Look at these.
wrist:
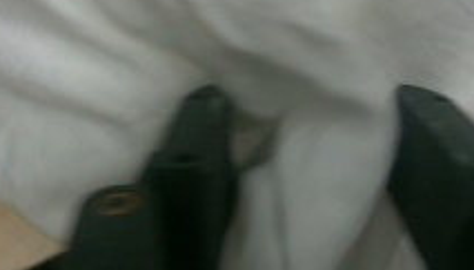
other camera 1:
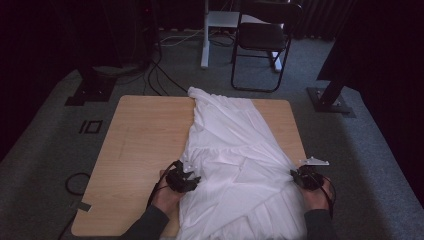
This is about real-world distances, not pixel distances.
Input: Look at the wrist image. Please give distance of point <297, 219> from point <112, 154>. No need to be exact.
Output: 5 cm
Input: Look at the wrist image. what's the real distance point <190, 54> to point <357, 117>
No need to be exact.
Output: 5 cm
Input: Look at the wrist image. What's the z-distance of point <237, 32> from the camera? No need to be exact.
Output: 12 cm
